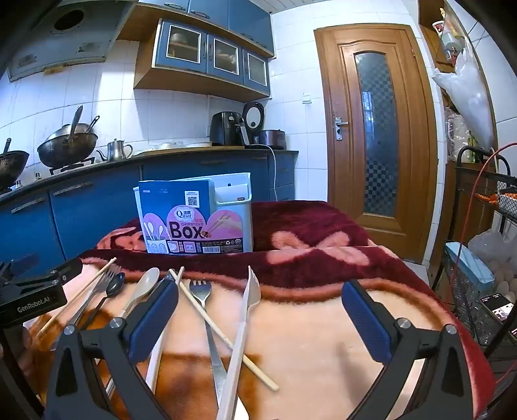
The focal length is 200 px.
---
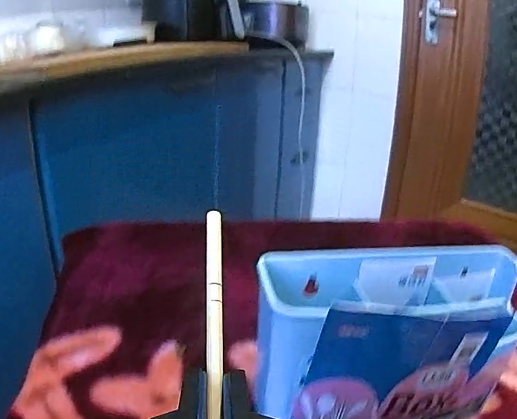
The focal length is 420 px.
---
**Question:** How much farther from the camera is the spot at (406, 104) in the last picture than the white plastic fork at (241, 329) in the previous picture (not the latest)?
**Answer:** 1.283 m

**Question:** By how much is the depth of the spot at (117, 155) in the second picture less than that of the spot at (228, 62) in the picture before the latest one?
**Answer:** 0.379 m

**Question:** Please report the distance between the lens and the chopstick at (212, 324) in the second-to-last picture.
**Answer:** roughly 0.147 m

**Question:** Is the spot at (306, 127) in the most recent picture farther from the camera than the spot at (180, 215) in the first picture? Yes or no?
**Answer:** yes

